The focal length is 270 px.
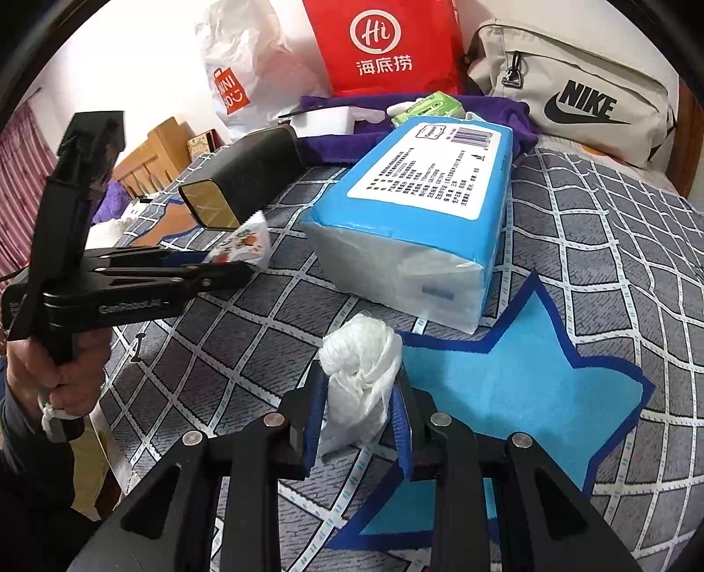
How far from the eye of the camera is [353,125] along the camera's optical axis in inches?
11.25

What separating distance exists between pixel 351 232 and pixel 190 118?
40.54 inches

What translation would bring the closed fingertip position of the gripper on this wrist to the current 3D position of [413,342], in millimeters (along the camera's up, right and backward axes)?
(15, 27, -4)

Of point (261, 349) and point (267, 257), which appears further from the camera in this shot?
point (267, 257)

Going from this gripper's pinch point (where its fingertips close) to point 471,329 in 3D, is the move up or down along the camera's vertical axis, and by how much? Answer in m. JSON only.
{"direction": "up", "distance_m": 0.022}

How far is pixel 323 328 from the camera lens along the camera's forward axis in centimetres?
14.9

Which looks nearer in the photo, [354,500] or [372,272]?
[354,500]

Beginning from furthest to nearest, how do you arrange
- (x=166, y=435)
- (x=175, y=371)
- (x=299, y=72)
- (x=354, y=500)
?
(x=299, y=72)
(x=175, y=371)
(x=166, y=435)
(x=354, y=500)

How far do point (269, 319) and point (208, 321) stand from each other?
0.179 feet

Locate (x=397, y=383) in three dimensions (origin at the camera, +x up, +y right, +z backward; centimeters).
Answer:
(-3.2, 1.5, -9.8)

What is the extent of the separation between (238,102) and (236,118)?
0.153ft

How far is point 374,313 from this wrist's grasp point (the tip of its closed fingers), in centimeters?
3.6

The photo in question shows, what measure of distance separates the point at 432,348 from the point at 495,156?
11.5 centimetres

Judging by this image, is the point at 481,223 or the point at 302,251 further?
the point at 302,251

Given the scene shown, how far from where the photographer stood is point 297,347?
0.474ft

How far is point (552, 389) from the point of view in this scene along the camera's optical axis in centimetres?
9.8

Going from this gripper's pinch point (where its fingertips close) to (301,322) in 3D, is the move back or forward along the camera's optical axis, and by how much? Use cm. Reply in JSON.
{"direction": "forward", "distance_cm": 2.5}

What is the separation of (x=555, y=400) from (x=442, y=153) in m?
0.143

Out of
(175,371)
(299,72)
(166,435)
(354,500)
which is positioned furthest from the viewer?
(299,72)

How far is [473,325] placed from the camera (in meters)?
0.122

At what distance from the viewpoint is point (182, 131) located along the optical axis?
707mm

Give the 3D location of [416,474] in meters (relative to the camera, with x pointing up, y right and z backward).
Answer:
(-0.048, 0.016, -0.062)

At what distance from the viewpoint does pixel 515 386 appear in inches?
4.14

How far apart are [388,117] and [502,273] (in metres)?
0.313

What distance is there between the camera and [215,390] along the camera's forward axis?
14.0cm

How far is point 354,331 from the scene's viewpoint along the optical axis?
0.348 ft

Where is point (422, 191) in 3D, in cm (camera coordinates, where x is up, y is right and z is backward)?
(5.0, 3.0, -11.6)
